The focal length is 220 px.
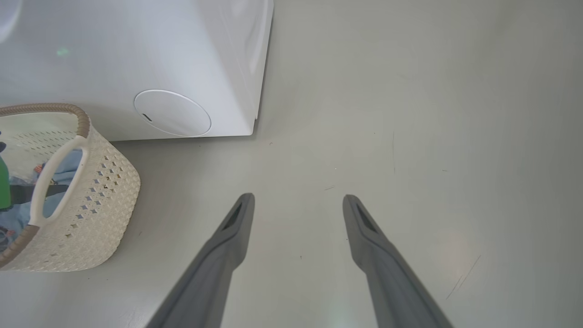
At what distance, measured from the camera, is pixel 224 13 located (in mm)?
252

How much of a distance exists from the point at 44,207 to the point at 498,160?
0.576 metres

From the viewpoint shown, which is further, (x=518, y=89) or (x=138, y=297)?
(x=518, y=89)

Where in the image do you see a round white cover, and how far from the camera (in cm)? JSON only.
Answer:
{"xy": [172, 113], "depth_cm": 32.2}

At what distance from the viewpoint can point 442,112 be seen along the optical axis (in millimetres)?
369

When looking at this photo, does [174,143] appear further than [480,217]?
Yes

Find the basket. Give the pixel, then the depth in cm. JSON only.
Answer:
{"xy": [96, 201], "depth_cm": 27.8}

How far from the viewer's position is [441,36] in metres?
0.463

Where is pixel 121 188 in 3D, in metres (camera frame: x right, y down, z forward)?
(-0.246, 0.037, 0.318)

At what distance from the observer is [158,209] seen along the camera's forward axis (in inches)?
13.70

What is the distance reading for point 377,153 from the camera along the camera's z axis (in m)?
0.346

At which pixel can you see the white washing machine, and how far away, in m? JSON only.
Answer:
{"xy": [137, 54], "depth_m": 0.239}

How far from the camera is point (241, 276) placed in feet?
0.935

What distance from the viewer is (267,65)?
0.476 m

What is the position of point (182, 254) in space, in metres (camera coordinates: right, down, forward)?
(-0.151, 0.127, 0.309)

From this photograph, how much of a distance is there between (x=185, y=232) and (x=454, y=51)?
1.947 feet

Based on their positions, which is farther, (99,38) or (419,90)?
(419,90)

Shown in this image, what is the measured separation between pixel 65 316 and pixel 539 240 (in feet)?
2.070

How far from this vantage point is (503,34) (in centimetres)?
44.6

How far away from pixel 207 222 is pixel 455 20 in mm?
662
